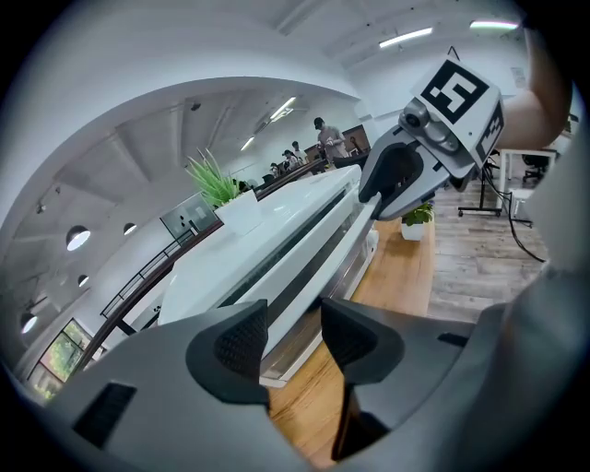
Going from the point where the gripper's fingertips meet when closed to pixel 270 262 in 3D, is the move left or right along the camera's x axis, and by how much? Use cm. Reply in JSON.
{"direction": "left", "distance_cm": 3.4}

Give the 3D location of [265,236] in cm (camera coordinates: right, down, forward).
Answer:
(-3.1, 0.4, 15.3)

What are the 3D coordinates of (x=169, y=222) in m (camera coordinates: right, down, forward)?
(-5.035, -0.413, 4.528)

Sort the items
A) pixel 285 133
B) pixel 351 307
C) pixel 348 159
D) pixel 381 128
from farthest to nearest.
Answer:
pixel 285 133 > pixel 381 128 > pixel 348 159 > pixel 351 307

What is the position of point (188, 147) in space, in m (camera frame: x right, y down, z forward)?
(-3.398, -2.751, 3.454)

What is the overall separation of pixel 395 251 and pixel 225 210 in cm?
44.5

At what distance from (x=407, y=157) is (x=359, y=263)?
0.840ft

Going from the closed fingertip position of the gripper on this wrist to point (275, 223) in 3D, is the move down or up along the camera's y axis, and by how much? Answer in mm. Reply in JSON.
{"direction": "up", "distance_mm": 65}

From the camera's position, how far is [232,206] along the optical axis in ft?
0.520

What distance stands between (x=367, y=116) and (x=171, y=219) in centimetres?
795.7

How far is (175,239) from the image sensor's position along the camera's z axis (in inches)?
187.12

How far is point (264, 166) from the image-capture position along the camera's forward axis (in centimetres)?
529.5

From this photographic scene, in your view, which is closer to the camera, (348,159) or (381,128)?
(348,159)

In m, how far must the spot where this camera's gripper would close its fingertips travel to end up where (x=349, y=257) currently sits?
0.053

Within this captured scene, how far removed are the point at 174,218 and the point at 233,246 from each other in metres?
6.579

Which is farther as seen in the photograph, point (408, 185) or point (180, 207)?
point (180, 207)

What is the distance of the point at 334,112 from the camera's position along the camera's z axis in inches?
145.42

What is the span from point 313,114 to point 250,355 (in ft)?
19.166

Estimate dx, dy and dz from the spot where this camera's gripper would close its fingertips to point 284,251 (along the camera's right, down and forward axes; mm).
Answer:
(-19, -31, 55)

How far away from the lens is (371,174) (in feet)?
0.527

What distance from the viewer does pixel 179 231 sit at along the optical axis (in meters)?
4.843

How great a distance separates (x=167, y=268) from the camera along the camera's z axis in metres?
0.699

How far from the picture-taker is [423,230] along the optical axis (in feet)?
1.044

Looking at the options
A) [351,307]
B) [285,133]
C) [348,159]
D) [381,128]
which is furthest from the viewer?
[285,133]

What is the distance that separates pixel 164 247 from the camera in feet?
13.925

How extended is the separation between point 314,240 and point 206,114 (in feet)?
15.022
